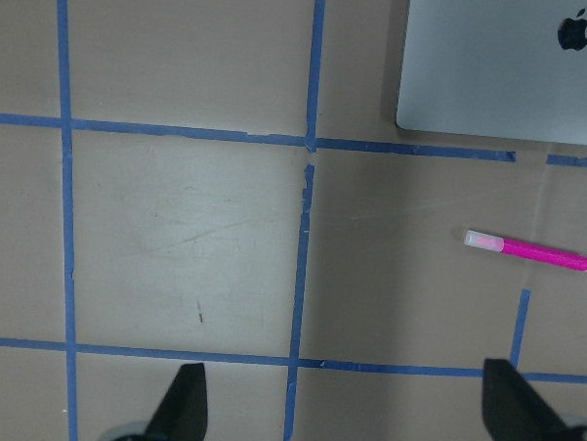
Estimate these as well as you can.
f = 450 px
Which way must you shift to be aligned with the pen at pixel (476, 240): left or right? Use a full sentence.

Measured against the claw, the pen at pixel (476, 240) lies right.

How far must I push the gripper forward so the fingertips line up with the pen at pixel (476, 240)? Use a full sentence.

Only counting the approach direction, the pen at pixel (476, 240) is forward of the fingertip plane by 302 mm.

